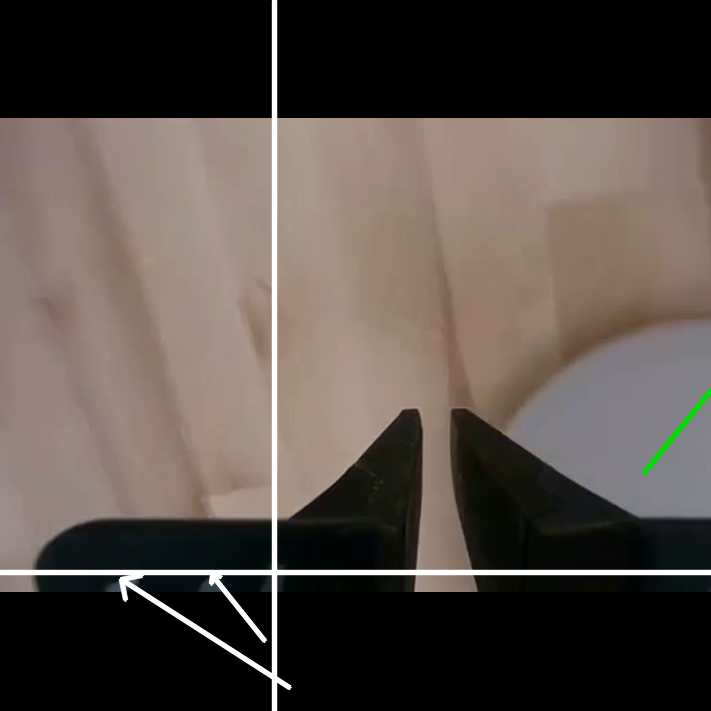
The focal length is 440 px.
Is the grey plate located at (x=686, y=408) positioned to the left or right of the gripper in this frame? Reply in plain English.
Pretty sure it's right.
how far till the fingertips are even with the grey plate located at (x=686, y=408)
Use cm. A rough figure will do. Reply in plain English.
Estimated 9 cm.
